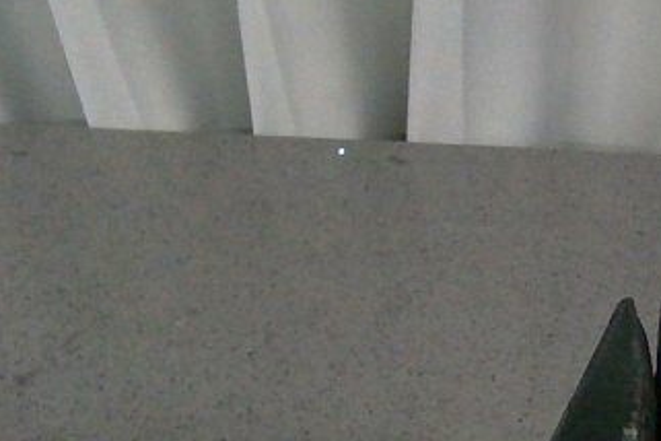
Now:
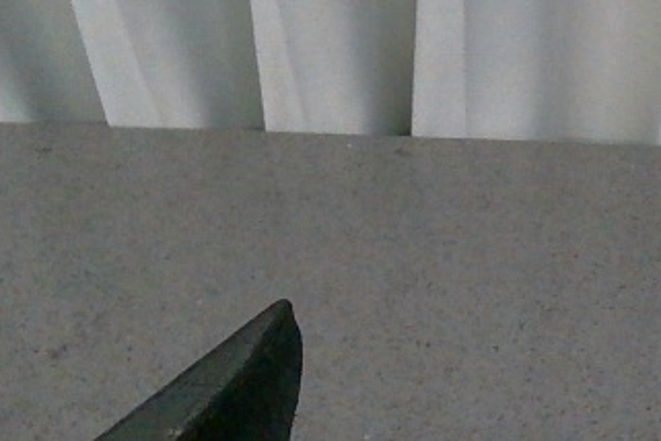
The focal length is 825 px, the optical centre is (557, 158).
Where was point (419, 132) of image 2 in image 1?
[414, 138]
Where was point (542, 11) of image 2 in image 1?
[545, 12]
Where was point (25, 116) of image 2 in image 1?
[1, 116]
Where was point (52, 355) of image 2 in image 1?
[19, 381]
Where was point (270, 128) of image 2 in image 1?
[258, 132]
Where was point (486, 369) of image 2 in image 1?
[483, 401]
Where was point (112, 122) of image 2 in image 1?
[92, 124]
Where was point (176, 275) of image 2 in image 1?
[154, 292]
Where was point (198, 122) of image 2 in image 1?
[183, 125]
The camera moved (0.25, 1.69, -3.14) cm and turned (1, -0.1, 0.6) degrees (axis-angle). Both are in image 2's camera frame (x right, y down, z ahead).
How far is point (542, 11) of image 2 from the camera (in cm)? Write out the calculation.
Match in image 1: (545, 12)
Lens distortion: small
Corrected for the turn = (545, 12) rotated by (-1, 0.1, -0.6) degrees = (545, 27)
Parallax in y = 27 - 11 = 16 px
Pixels from centre = 27 - 158 = -131 px
Depth = (focal length * move down - pixels from centre * move ahead) / parallax = (825 * 1.69 - (-131) * (-3.14)) / 16 = (1394.25 - 411.34) / 16 = 982.91 / 16 = 61.4 cm
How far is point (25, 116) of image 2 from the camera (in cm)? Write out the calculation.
Match in image 1: (1, 116)
Lens distortion: too large to triangulate
Depth by eye: about 69.5 cm
